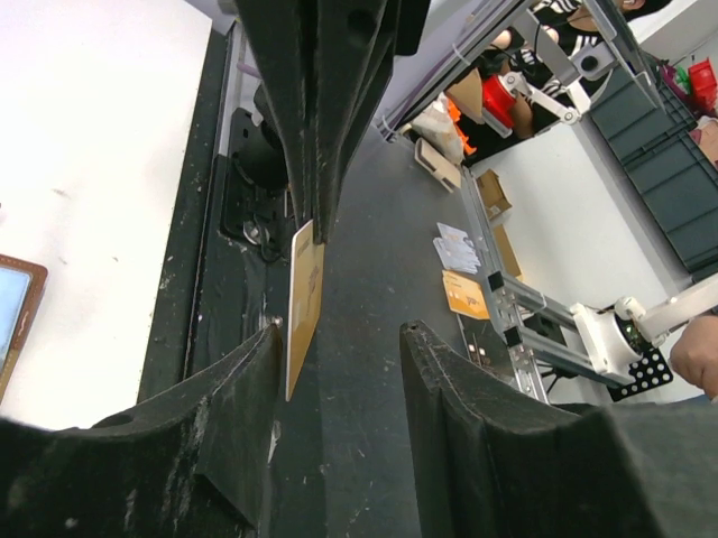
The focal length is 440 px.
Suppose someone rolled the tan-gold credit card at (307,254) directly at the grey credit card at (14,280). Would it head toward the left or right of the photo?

Left

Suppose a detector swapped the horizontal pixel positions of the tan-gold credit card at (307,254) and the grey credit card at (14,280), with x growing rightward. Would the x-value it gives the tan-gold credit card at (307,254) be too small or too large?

Too small

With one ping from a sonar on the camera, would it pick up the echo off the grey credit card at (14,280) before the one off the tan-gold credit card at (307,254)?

No

